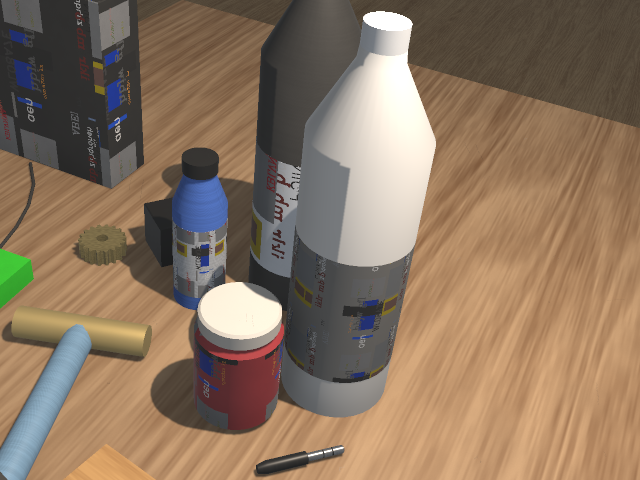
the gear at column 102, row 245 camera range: 75.0 centimeters
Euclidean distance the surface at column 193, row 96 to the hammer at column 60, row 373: 52.3 centimeters
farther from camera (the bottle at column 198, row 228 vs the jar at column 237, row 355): the bottle
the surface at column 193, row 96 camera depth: 104.1 centimeters
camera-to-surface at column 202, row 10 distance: 128.0 centimeters
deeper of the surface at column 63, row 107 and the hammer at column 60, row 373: the surface at column 63, row 107
